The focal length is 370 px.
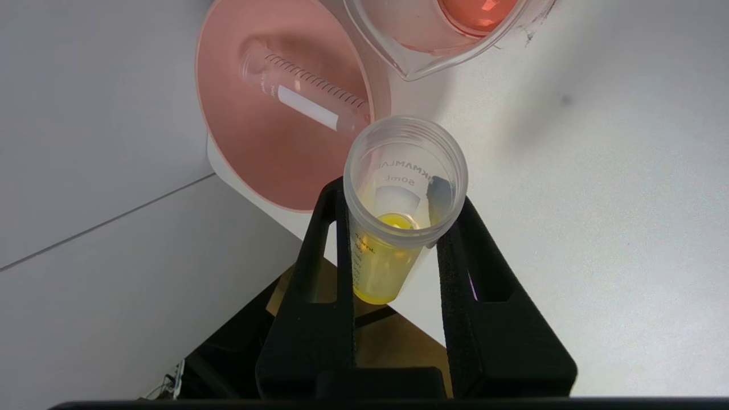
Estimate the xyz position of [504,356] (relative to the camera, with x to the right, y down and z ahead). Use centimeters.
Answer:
(2.6, 2.8, 6.7)

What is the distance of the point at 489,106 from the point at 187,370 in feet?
3.654

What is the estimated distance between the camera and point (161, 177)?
0.383m

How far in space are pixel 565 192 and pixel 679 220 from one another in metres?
0.063

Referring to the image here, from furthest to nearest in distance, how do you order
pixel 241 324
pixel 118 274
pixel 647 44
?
pixel 241 324 → pixel 118 274 → pixel 647 44

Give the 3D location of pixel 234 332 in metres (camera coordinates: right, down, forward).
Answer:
(-0.343, 0.356, 0.997)

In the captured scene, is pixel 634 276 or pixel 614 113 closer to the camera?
pixel 614 113

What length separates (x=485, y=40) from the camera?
0.449 ft

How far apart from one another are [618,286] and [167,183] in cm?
42.0

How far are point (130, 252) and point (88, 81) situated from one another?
0.665 feet

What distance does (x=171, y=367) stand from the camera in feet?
2.068

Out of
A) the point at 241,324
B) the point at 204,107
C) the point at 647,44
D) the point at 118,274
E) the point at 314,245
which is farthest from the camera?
the point at 241,324

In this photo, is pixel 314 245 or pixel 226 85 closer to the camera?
pixel 314 245

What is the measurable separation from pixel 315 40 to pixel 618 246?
25.6 cm

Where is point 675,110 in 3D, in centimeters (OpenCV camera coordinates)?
(17.0, -5.0, 19.7)

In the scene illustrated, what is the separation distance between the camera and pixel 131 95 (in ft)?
0.997

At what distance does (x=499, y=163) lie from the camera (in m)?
0.259

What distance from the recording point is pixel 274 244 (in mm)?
737

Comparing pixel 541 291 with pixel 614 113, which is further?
pixel 541 291

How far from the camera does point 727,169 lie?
19.7 centimetres

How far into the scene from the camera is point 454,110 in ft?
0.852

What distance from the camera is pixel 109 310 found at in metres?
0.420

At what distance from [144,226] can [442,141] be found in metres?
0.396
